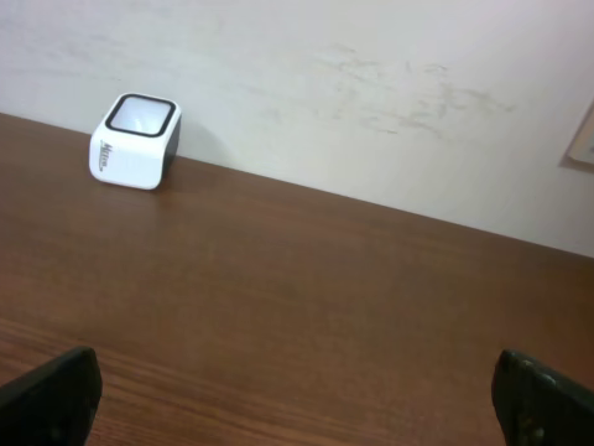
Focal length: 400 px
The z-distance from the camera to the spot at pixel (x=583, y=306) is 19.9 in.
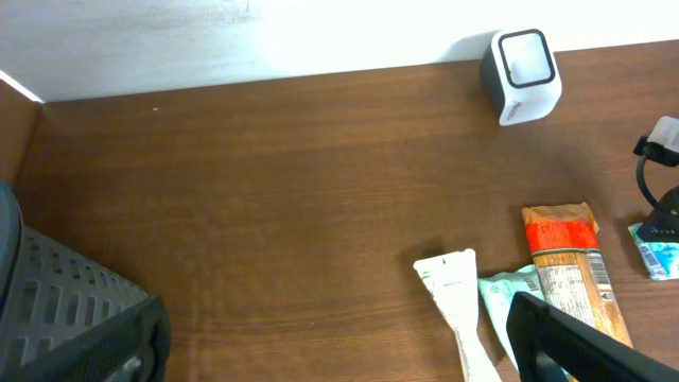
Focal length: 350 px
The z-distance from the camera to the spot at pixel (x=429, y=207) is 19.8 in.
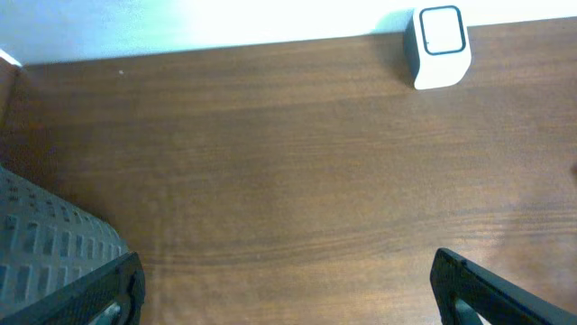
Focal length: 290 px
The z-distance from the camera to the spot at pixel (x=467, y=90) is 21.5 in.
